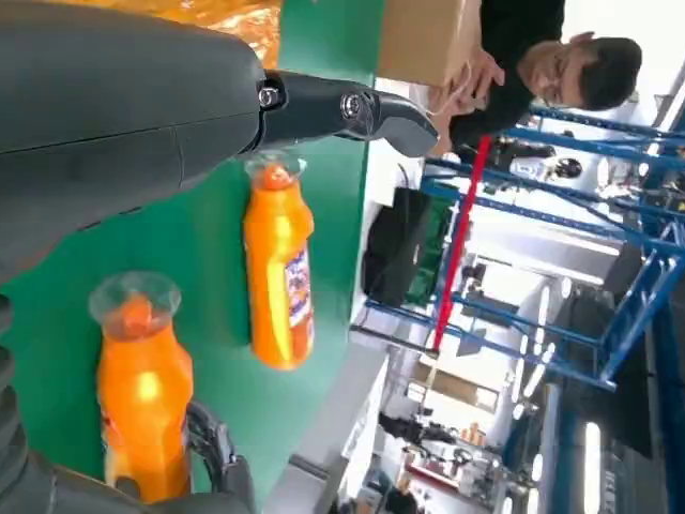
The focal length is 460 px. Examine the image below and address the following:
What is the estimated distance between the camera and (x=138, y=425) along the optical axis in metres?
0.327

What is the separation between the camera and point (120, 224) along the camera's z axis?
33.8 centimetres

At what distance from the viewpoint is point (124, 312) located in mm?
317

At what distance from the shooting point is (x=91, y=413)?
0.360 m

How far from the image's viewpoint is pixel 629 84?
1162 millimetres

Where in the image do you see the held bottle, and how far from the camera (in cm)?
(141, 407), 32.4 cm

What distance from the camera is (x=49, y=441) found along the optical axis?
0.325 m
